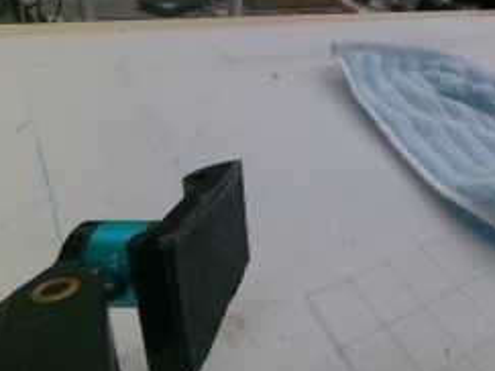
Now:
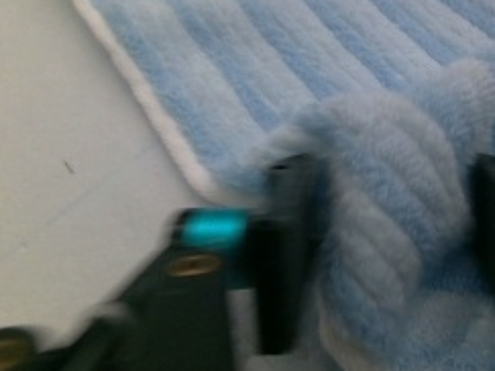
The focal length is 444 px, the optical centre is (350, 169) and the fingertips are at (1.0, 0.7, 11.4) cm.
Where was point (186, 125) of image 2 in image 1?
[421, 159]
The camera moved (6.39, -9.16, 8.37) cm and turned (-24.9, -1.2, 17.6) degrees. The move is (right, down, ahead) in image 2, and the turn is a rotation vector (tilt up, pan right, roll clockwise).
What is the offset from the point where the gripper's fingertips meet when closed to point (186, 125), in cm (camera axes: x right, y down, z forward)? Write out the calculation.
In image 1: (421, 159)
Lens distortion: small
Corrected for the turn = (421, 159) rotated by (24.9, 1.2, -17.6) degrees = (400, -73)
Shift in x = 400 − 186 = 214 px
Pixels from centre = 400 − 350 = 50 px
Depth = (focal length × move right − pixels from centre × move ahead) / shift = (444 × 6.39 − 50 × 8.37) / 214 = (2837.16 − 418.5) / 214 = 2418.66 / 214 = 11.3 cm
Right of the camera = (x − centre x) × depth / focal length = (186 − 350) × 11.3 / 444 = -4.2 cm
Down from the camera = (y − centre y) × depth / focal length = (125 − 169) × 11.3 / 444 = -1.1 cm
Offset = (right, down, depth) − fingertips = (-4.2, -1.1, 11.3) − (1.0, 0.7, 11.4) = (-5.2, -1.8, -0.1) cm
Is that point where the fingertips would close? no
